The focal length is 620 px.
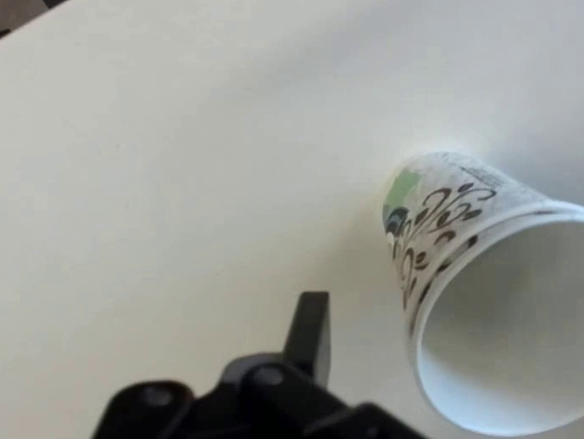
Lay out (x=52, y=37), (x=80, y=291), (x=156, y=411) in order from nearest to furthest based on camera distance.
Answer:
(x=156, y=411) → (x=52, y=37) → (x=80, y=291)

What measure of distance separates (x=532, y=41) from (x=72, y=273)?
0.24m

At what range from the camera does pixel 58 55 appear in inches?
10.76

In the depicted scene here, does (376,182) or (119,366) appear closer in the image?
(376,182)

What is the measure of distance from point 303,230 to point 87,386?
140 mm

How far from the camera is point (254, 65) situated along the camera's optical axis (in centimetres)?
27.9

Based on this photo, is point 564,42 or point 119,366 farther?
point 119,366

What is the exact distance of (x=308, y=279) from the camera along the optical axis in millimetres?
323

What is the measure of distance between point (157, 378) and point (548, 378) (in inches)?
8.26

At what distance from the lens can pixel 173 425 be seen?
101mm

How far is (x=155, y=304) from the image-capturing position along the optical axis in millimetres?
321

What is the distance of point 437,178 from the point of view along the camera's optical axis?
9.60 inches

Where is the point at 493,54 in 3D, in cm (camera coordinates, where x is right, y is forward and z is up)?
(9.4, 28.4, 7.7)

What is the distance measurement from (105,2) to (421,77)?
0.14 m

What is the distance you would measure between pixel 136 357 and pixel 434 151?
185mm

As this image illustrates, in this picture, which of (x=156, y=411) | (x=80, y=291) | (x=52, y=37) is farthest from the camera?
(x=80, y=291)

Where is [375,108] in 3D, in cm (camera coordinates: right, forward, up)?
(4.0, 29.1, 5.2)

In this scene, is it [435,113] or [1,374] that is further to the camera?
[1,374]

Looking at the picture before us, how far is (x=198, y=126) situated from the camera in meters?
0.29

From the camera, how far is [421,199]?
0.776ft

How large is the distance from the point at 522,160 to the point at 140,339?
0.21 meters

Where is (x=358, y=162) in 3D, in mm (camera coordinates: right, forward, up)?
(32, 300, 27)

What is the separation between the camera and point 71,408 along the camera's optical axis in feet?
1.12
